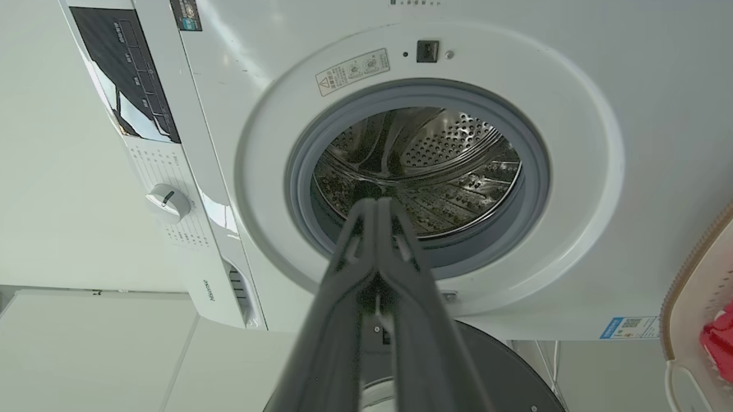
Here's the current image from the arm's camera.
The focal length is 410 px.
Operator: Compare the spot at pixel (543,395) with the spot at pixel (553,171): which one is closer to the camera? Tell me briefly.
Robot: Closer: the spot at pixel (553,171)
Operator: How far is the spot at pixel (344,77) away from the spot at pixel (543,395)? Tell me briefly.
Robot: About 516 mm.
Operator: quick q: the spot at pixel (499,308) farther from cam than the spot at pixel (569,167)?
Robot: yes
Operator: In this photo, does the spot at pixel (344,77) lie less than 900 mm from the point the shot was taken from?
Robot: yes
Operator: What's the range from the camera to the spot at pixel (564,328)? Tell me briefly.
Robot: 688 mm, roughly.
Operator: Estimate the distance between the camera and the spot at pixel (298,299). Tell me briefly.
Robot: 655 mm from the camera.
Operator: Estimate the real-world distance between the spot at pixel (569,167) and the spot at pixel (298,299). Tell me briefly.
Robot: Just about 442 mm.
